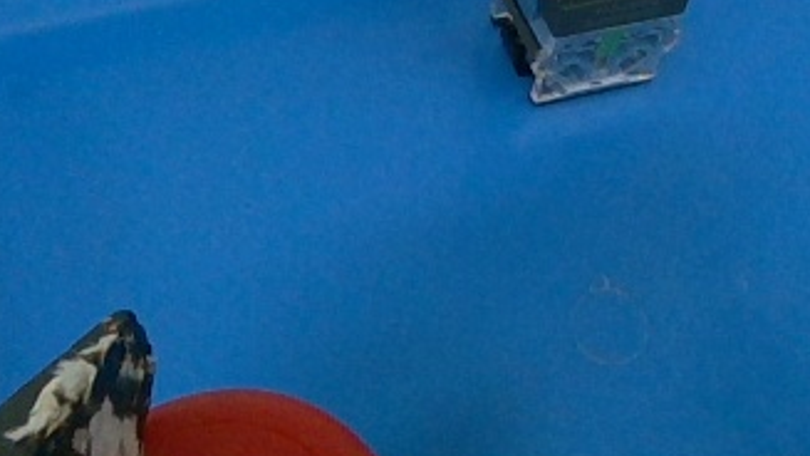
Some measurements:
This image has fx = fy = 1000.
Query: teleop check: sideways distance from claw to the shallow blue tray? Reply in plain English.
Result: Roughly 2.5 centimetres to the right for the shallow blue tray.
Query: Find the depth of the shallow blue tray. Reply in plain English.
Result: I'd estimate 19.8 centimetres.
